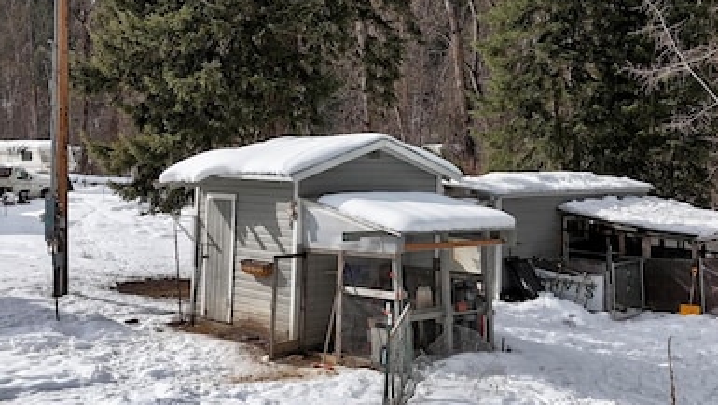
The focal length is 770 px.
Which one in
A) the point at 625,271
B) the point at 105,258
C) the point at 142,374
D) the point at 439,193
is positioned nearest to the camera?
the point at 142,374

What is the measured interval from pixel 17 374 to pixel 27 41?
5761 centimetres

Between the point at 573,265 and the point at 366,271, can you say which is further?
the point at 573,265

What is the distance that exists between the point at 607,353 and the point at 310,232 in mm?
5238

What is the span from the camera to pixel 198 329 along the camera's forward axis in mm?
12690

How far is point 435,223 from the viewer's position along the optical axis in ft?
33.4

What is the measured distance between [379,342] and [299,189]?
8.50 ft

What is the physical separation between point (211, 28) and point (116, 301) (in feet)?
18.4

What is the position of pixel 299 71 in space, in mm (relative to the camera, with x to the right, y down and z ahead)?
(-1306, -2913, 17217)

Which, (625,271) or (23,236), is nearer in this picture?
(625,271)

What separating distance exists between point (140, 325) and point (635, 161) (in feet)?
50.0

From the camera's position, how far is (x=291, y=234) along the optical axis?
455 inches

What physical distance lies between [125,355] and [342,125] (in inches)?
965

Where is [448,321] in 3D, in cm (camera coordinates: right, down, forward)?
(127, 168, 1075)

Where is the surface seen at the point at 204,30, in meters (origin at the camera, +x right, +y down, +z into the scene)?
(-3.11, -3.49, 15.89)

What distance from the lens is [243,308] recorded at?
12692 millimetres

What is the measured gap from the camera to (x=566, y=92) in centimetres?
2150

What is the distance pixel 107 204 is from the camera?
31.3m

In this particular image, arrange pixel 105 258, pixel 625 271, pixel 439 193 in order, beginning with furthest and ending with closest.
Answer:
1. pixel 105 258
2. pixel 625 271
3. pixel 439 193

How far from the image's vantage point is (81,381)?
30.9ft

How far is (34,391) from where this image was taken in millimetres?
9035

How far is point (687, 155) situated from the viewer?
2167 cm

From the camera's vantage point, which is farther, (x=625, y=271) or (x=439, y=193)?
(x=625, y=271)
